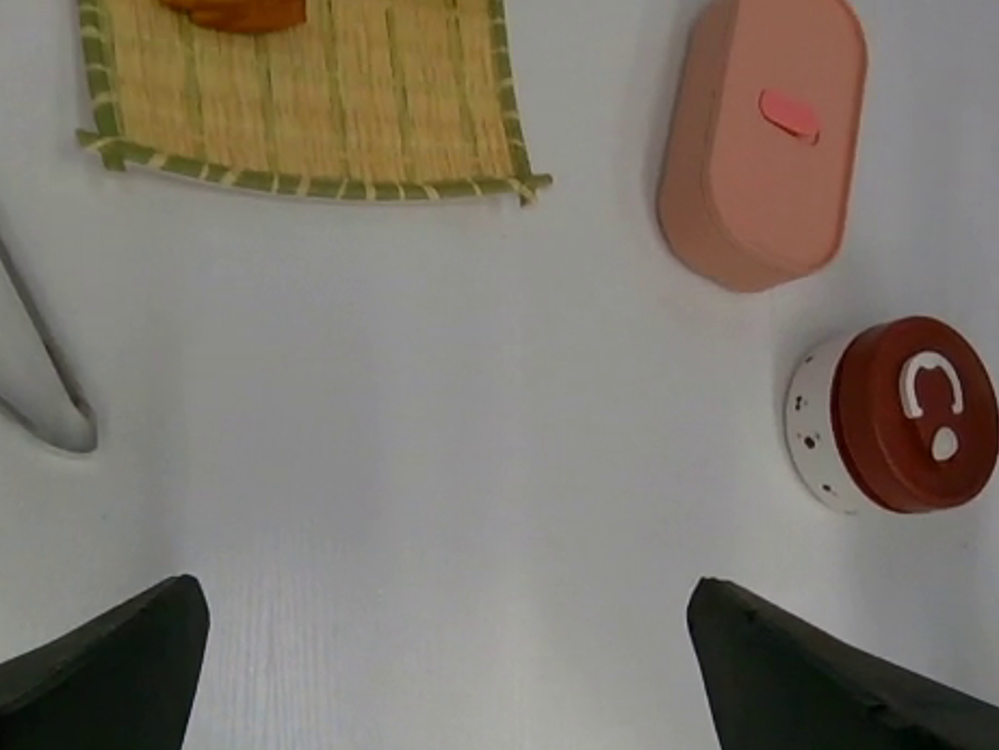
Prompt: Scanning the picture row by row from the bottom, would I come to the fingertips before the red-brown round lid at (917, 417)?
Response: yes

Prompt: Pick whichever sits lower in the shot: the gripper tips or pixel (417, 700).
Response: pixel (417, 700)

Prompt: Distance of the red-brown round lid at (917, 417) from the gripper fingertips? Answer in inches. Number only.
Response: 16.7

